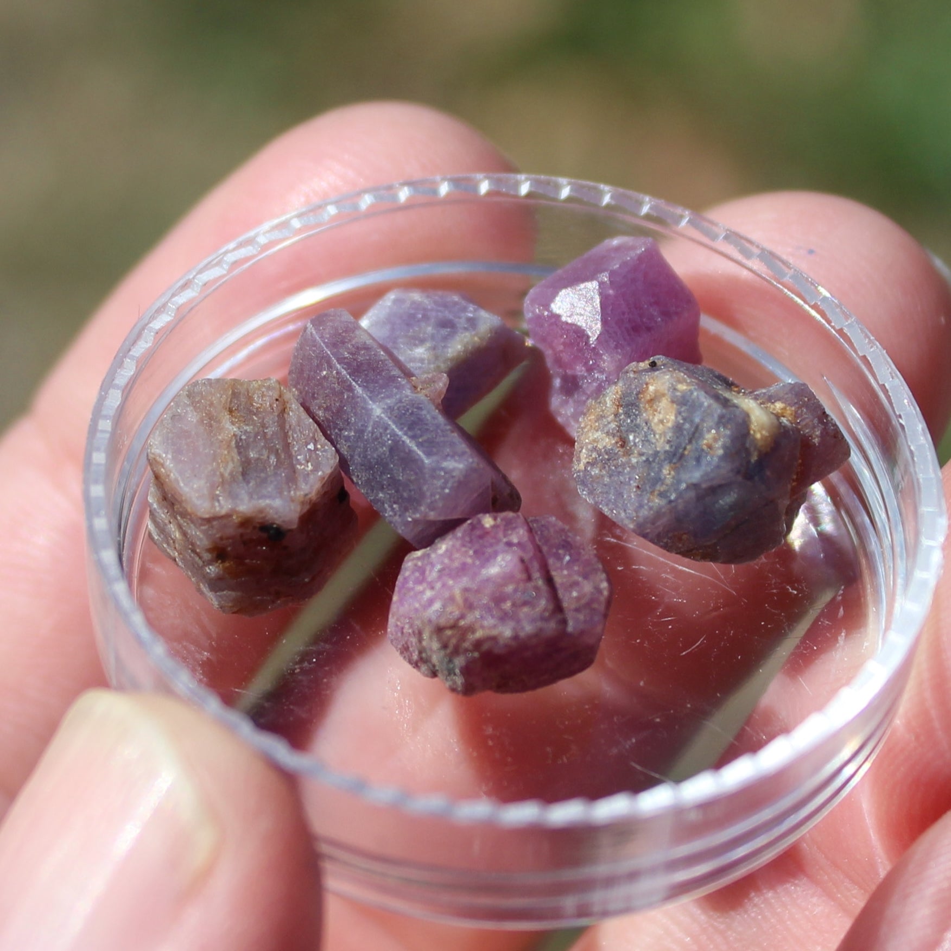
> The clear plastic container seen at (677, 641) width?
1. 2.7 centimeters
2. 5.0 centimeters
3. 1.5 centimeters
2. 5.0 centimeters
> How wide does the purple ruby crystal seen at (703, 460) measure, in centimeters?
1.5 centimeters.
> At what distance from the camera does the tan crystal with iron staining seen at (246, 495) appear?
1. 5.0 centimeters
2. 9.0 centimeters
2. 9.0 centimeters
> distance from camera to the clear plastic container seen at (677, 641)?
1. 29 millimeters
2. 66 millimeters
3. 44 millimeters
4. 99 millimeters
4. 99 millimeters
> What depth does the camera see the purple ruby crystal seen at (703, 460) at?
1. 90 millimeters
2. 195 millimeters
1. 90 millimeters
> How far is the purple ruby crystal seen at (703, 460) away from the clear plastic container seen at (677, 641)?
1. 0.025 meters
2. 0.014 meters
2. 0.014 meters
